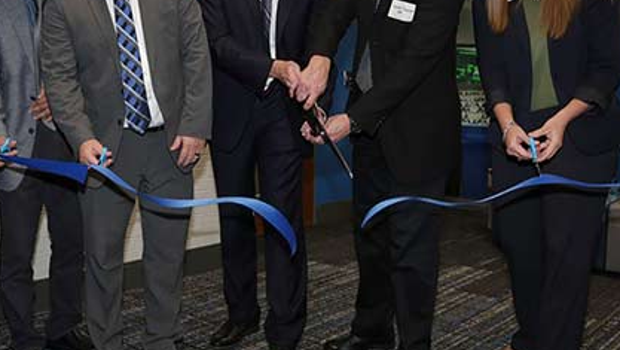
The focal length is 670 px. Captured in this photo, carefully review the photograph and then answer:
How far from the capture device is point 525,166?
85.9 inches

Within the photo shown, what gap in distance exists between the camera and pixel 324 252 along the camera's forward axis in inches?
186

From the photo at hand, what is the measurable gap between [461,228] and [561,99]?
367 centimetres

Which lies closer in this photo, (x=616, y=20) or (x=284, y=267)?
(x=616, y=20)

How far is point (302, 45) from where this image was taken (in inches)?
97.3

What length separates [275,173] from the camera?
2413 mm

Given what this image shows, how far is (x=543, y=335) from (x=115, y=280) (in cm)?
142

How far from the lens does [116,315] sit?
2.29 m

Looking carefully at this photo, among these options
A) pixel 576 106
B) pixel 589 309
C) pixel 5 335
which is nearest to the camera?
pixel 576 106

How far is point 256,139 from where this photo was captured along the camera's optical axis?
2449mm

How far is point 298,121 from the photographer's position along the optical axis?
2.42 metres

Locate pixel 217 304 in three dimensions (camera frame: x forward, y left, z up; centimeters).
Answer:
(338, 46, -65)

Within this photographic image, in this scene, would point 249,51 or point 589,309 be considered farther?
point 589,309

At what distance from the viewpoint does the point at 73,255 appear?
8.50 feet

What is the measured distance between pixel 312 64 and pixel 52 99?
2.82 ft

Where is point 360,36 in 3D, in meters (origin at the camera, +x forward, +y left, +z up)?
(2.33, -0.18, 0.49)

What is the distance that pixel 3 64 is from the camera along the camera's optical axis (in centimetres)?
227

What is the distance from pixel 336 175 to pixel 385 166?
373 cm

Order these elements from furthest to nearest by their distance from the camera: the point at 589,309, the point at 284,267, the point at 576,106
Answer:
the point at 589,309
the point at 284,267
the point at 576,106

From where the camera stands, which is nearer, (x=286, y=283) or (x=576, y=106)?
(x=576, y=106)

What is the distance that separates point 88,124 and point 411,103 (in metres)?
1.05

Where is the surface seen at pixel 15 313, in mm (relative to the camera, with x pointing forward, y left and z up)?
(2445, 1075, -503)

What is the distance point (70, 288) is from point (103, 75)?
0.95 m
